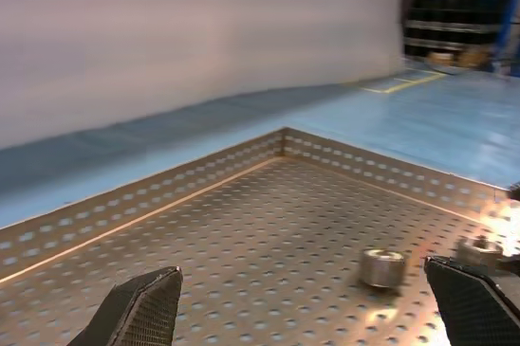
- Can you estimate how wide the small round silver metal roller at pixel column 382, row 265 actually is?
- about 33 mm
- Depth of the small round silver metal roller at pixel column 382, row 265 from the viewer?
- about 274 mm
